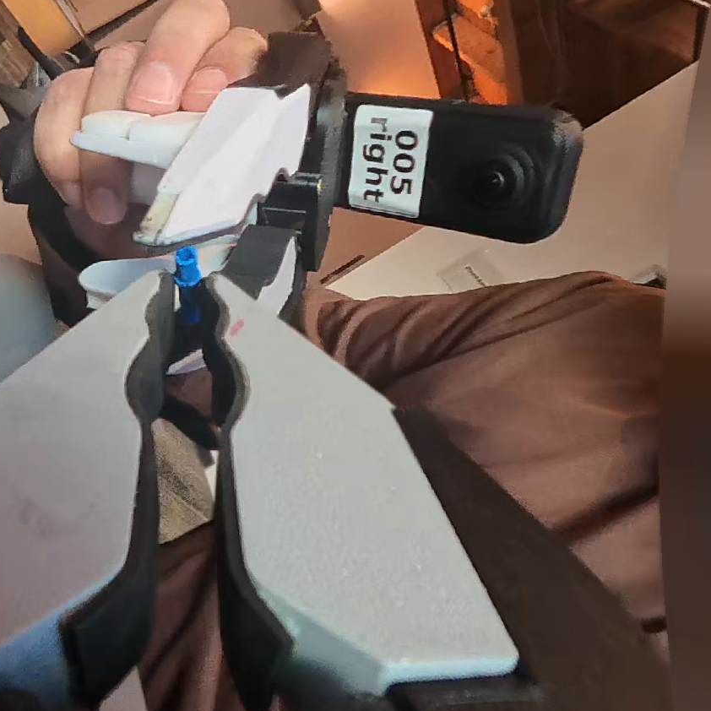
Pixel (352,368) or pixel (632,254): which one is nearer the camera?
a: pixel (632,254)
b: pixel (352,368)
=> b
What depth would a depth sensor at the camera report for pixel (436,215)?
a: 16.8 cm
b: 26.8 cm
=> b
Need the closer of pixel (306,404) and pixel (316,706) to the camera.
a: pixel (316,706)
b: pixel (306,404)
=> a
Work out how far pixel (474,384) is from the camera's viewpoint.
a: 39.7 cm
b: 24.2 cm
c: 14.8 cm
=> a
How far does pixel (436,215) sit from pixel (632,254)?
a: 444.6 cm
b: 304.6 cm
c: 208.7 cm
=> b
